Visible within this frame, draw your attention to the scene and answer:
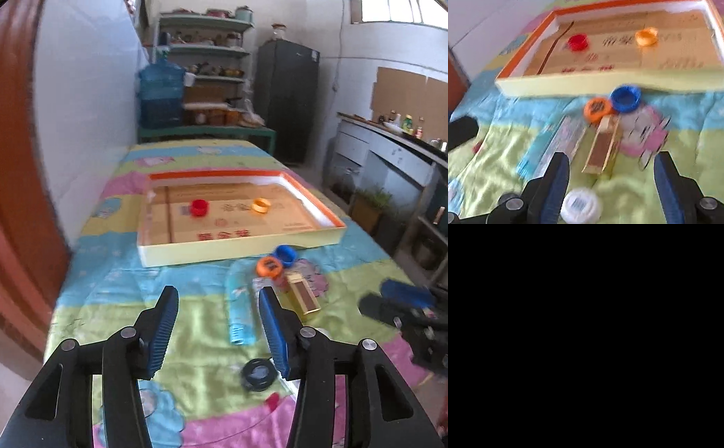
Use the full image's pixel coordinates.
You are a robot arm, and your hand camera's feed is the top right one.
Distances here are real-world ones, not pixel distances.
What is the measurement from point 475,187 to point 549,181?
0.587ft

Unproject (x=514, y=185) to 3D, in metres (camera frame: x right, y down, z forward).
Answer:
(-0.072, 0.074, 0.222)

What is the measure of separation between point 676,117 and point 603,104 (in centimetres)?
7.6

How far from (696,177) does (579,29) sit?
339 millimetres

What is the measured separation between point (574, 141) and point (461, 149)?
0.164m

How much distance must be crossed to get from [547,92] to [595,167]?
0.138 metres

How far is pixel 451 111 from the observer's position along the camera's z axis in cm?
36.0

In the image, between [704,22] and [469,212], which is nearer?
[469,212]

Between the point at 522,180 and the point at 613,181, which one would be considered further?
the point at 522,180

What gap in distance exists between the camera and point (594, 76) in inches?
10.20

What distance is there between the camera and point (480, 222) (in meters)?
0.077

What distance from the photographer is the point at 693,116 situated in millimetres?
217

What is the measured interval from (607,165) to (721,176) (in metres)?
0.096

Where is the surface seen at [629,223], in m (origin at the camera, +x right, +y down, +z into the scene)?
(0.030, 0.085, 0.165)

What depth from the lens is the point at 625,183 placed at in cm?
19.1

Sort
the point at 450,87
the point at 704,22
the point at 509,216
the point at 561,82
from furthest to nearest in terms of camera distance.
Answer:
the point at 450,87 → the point at 704,22 → the point at 561,82 → the point at 509,216

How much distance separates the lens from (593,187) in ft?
0.645

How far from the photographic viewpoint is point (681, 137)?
0.205 meters

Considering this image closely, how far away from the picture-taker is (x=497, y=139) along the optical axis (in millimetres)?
275

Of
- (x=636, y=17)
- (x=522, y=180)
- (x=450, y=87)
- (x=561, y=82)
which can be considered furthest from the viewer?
(x=636, y=17)

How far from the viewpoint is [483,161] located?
0.833ft

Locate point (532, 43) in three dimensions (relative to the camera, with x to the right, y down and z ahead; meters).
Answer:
(-0.093, -0.115, 0.389)

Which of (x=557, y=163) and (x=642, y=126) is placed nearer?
(x=557, y=163)
